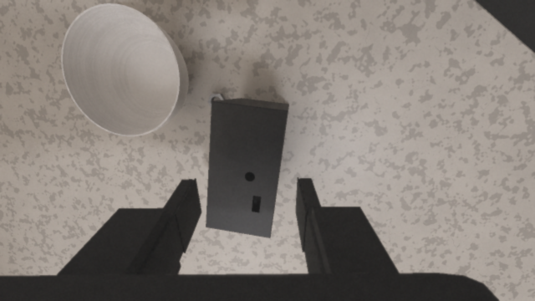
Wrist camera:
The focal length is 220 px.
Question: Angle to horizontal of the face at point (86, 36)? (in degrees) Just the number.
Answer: 78

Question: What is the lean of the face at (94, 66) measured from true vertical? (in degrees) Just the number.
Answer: 20

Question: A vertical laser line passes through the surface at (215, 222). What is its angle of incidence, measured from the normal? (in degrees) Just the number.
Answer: 0

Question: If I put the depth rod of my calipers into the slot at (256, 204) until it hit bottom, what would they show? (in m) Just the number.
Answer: 0.008

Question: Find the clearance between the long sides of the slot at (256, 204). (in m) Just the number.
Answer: 0.005

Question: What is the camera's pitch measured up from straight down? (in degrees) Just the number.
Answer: 16

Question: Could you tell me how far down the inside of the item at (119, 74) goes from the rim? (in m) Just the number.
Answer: 0.041

